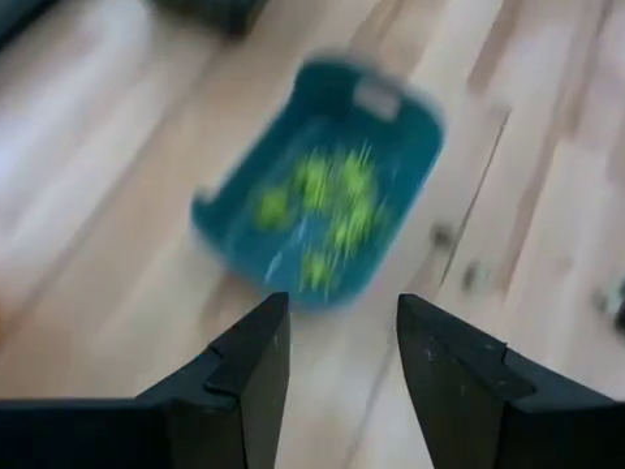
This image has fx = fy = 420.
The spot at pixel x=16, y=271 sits 0.254 meters from the camera.
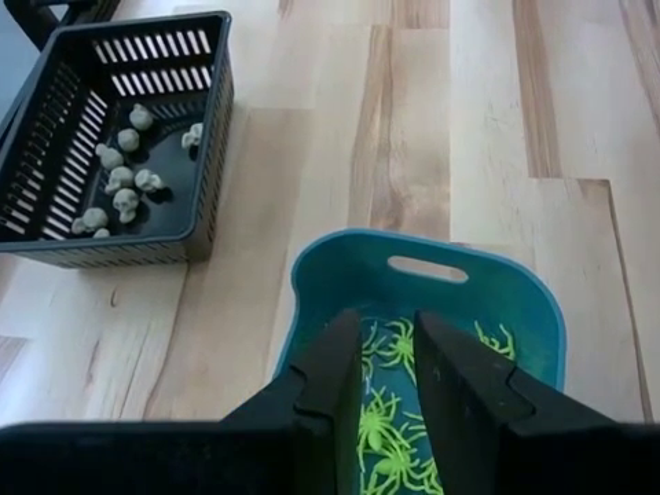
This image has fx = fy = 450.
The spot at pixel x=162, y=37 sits 0.278 meters from the camera.
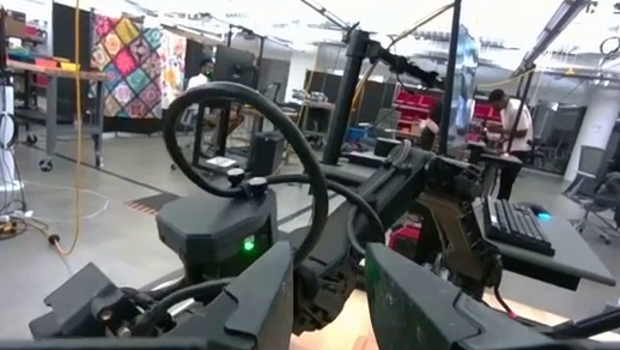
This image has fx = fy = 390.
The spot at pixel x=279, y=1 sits 5.690 meters from the camera.
